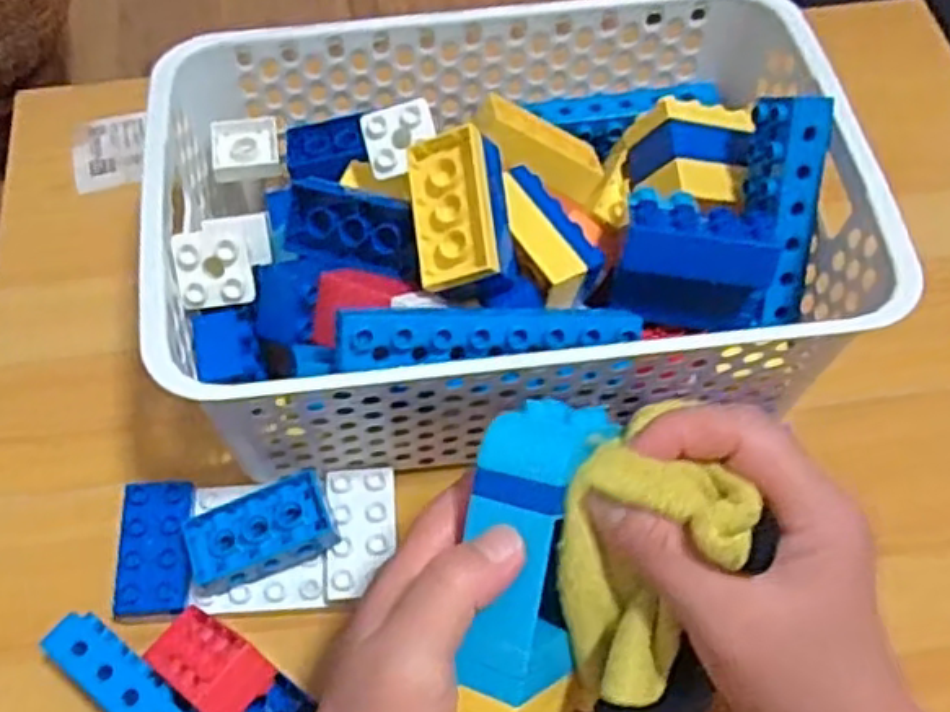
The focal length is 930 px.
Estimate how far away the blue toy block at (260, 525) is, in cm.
41.4
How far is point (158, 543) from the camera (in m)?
0.420
